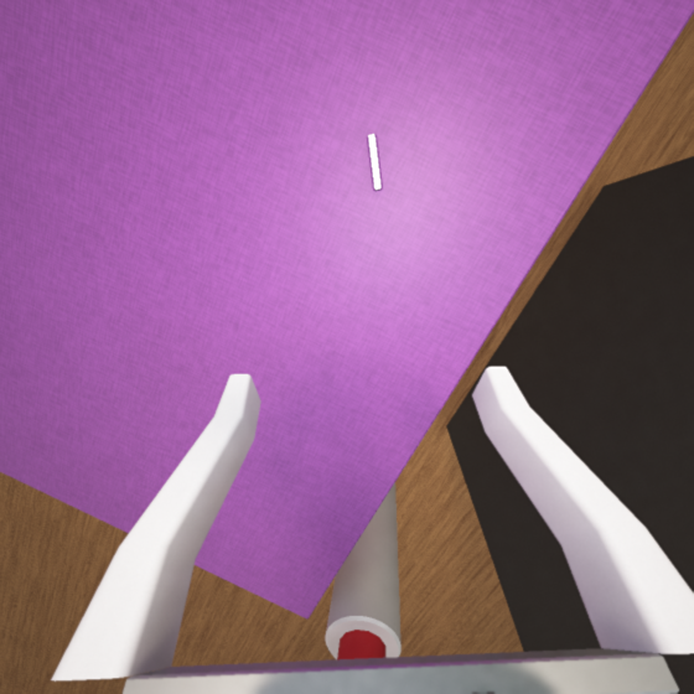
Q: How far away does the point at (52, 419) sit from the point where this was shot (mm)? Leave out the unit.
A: 365
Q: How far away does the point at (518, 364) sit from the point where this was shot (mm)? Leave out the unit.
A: 904
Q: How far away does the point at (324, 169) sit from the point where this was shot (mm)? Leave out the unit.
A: 259
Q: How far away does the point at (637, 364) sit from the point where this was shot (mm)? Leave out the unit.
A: 548
